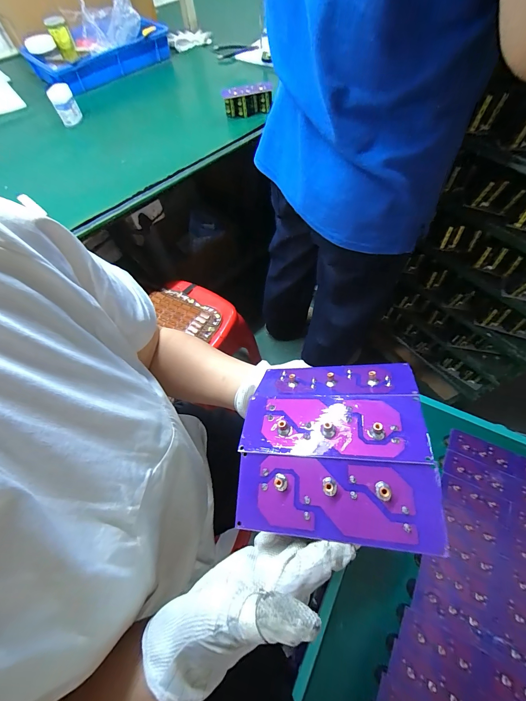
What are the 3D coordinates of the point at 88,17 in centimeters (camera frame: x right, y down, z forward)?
(-60.5, -115.6, 102.7)

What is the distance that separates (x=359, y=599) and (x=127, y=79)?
67.89 inches

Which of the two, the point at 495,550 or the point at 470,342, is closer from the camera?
the point at 495,550

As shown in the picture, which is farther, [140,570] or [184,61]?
[184,61]

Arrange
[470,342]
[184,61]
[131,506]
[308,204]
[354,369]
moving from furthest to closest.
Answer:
[184,61]
[470,342]
[308,204]
[354,369]
[131,506]

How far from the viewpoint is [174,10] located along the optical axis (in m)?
1.423

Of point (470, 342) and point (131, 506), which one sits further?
point (470, 342)

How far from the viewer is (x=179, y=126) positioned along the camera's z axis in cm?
106.0

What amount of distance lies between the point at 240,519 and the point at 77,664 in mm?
128

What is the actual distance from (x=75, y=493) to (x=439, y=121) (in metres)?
0.545

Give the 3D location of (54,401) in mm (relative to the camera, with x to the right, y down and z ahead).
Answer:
(-136, 33, 193)

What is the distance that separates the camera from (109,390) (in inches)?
9.08

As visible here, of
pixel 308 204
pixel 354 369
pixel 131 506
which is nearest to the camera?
pixel 131 506

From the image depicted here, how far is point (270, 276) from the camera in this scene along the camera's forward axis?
38.14 inches

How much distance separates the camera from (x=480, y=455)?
68.1cm

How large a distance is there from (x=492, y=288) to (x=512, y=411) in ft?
3.437

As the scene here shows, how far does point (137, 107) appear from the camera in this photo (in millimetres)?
1058

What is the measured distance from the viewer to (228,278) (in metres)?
1.443

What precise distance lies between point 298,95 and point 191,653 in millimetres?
617

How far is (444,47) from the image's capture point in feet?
1.060

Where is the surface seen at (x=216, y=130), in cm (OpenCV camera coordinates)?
(-16.5, -78.1, 104.7)

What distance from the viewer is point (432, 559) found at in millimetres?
594

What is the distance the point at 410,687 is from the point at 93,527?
0.671 m
